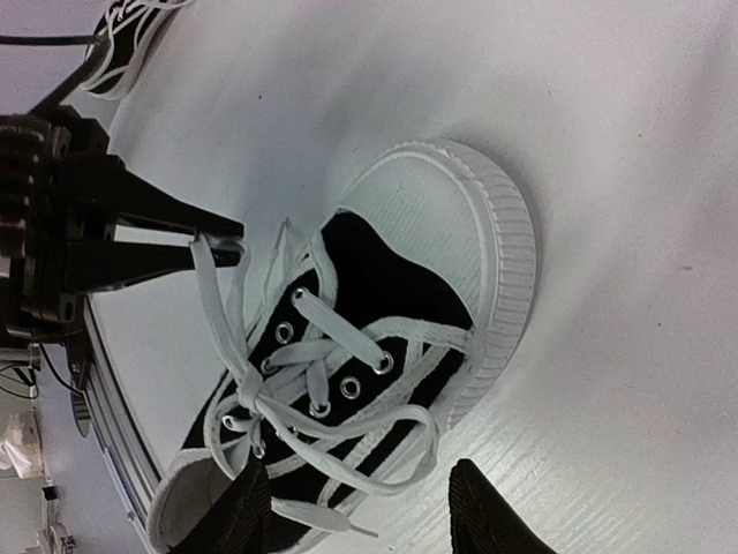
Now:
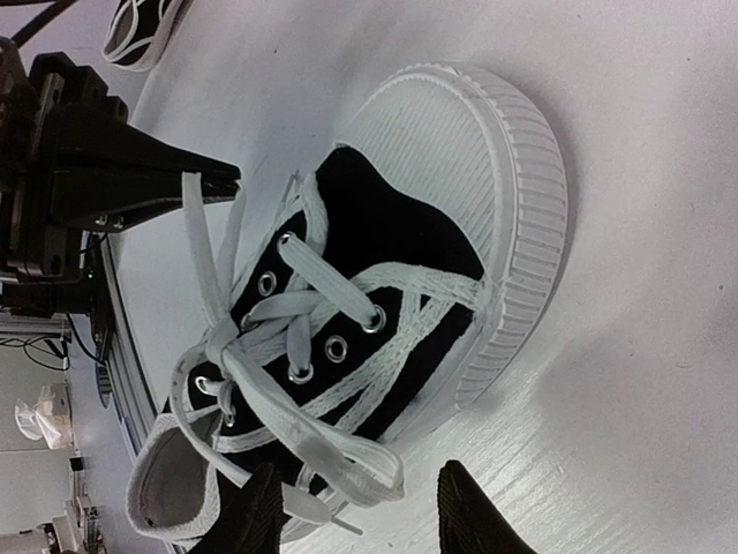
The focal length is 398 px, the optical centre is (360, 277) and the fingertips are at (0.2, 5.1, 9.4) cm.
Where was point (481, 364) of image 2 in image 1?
[469, 393]
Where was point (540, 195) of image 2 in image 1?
[516, 261]
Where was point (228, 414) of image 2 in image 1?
[257, 447]
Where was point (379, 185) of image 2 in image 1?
[382, 248]
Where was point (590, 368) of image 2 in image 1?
[556, 391]
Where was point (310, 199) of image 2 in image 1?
[320, 258]
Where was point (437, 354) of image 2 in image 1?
[436, 388]
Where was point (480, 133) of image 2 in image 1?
[469, 211]
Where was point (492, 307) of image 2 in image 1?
[479, 350]
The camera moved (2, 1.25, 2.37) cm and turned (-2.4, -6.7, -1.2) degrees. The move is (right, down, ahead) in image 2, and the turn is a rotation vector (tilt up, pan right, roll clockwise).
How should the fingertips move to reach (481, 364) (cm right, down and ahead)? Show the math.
Same point in image 1: (469, 393)
Lens distortion: small
Without the rotation = (469, 393) rotated by (2.4, 6.7, 1.2) degrees = (517, 382)
Disparity in x = 517 − 481 = 36 px
Pixels from centre = 517 − 360 = 157 px
Depth = (focal length × move right − pixels from centre × move ahead) ÷ disparity = (398 × 2 − 157 × 2.37) ÷ 36 = (796 − 372.09) ÷ 36 = 423.91 ÷ 36 = 11.8 cm
Right of the camera ≈ 3.7 cm
Down from the camera ≈ 2.7 cm
From the fingertips = (right, down, depth) − fingertips = (3.7, 2.7, 11.8) − (0.2, 5.1, 9.4) = (3.5, -2.4, 2.4) cm
Between the fingers? no
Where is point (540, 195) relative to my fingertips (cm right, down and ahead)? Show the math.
Same point in image 1: (516, 261)
Lens distortion: too large to triangulate
Depth by eye ≈ 10.0 cm
Right of the camera ≈ 4.9 cm
Down from the camera ≈ -2.3 cm
From the fingertips = (right, down, depth) − fingertips = (4.9, -2.3, 10.0) − (0.2, 5.1, 9.4) = (4.7, -7.4, 0.6) cm
Between the fingers? no
